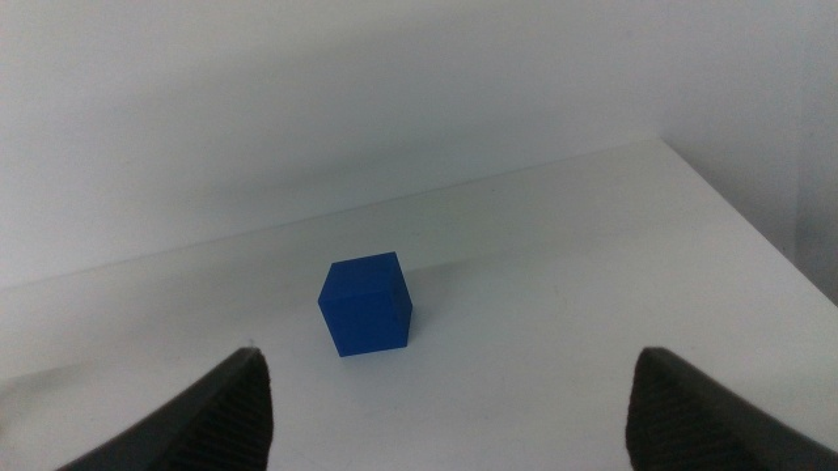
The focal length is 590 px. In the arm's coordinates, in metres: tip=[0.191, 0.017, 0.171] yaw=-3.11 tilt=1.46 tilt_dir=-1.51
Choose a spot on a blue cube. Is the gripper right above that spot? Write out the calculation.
Blue cube: at (365, 304)
Where the gripper would land: below the image
Gap right in the image ≈ -0.073 m
Gap up in the image ≈ 0.242 m
Image right, in the arm's axes = (cos(yaw), sin(yaw)) = (cos(-3.11), sin(-3.11)) = (-1.000, -0.032)
Image up, in the arm's axes = (-sin(yaw), cos(yaw)) = (0.032, -1.000)
Move = gap right × image right + gap up × image up = -0.073 × (-1.000, -0.032) + 0.242 × (0.032, -1.000) = (0.081, -0.240) m
Goal = tip + move = (0.191, 0.017) + (0.081, -0.240) = (0.272, -0.223) m
Distance to move = √(0.081² + (-0.240)²) = 0.253 m
Lined up (within 0.02 m)? 0.253 ≥ 0.02, so no
